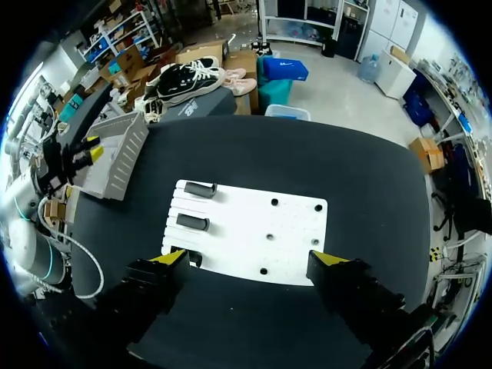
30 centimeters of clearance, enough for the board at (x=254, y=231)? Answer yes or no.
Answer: Yes
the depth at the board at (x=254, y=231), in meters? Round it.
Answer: Approx. 0.27 meters
